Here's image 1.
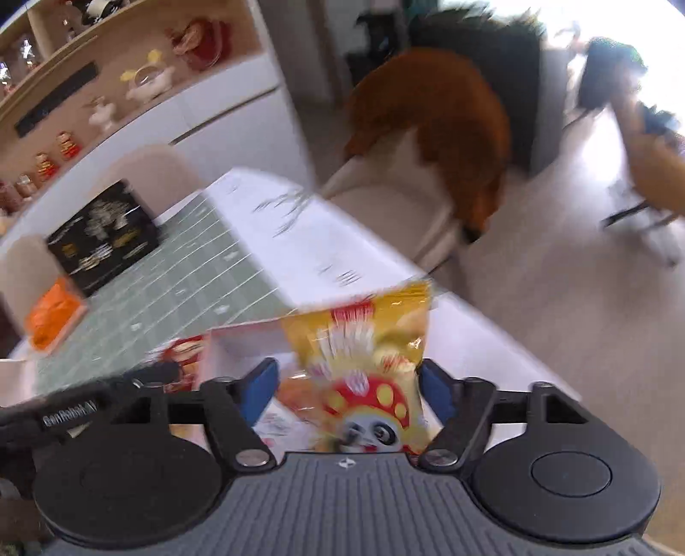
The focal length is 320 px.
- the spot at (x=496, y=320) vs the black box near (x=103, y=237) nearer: the black box near (x=103, y=237)
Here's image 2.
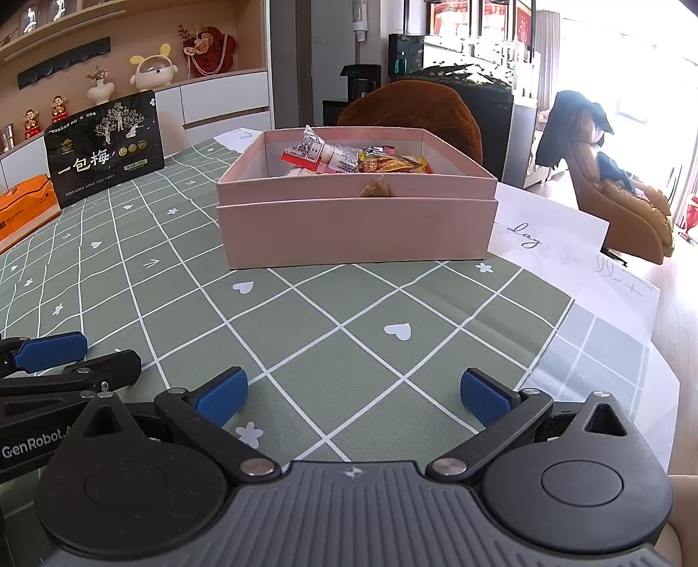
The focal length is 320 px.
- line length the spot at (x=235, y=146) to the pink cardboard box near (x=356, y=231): 48 centimeters
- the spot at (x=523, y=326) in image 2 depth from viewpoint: 18 centimeters
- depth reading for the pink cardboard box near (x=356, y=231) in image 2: 22 centimeters
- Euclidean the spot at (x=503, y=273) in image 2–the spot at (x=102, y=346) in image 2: 29 centimeters
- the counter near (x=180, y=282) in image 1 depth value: 47 centimeters
